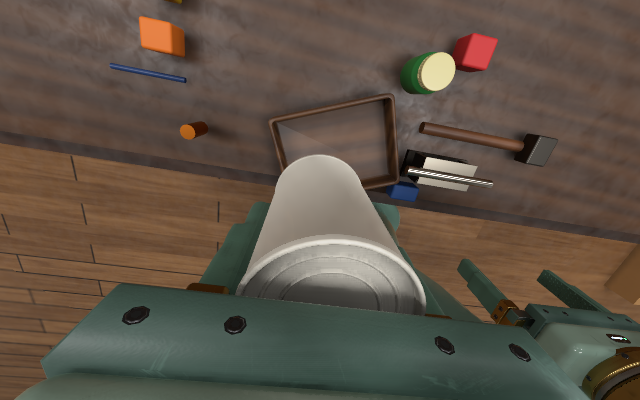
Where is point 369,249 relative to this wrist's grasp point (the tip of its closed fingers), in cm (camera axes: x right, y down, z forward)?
(1.5, -0.2, -8.8)

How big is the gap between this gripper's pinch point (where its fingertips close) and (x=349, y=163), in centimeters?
39.5

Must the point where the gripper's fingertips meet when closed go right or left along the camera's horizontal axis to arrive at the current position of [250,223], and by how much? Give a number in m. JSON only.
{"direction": "left", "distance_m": 0.032}

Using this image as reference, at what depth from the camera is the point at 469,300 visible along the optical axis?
1799 millimetres

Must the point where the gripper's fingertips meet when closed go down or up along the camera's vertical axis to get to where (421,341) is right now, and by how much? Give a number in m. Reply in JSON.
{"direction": "down", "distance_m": 0.019}

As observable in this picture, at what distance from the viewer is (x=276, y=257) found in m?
0.063

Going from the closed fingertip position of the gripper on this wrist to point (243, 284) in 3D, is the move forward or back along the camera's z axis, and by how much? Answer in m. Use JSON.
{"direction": "back", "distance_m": 0.086}

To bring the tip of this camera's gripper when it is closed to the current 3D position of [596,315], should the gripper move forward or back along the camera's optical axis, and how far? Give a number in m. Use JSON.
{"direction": "forward", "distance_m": 0.081}

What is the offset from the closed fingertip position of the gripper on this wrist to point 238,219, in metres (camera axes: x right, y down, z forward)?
(-0.490, 0.102, 1.299)

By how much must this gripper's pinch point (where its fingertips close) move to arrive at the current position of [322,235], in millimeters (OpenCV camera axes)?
(3, -6, -88)

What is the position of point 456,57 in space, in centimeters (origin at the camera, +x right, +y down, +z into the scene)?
(25.1, -26.2, 44.2)

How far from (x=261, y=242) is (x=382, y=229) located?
41 mm

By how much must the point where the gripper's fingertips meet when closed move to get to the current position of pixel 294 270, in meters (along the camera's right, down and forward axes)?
(-0.005, 0.005, -0.082)

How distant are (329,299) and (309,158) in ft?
0.305

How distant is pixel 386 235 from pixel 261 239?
43 millimetres

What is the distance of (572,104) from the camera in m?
0.507

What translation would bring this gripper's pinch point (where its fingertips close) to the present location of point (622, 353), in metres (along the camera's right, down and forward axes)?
(0.242, 0.106, 0.039)

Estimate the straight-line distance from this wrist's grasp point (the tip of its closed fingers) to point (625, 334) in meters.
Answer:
0.301

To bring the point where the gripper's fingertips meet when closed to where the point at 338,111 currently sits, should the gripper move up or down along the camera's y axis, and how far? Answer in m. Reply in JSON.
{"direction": "up", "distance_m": 0.194}

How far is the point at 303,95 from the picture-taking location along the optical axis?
47.9 cm
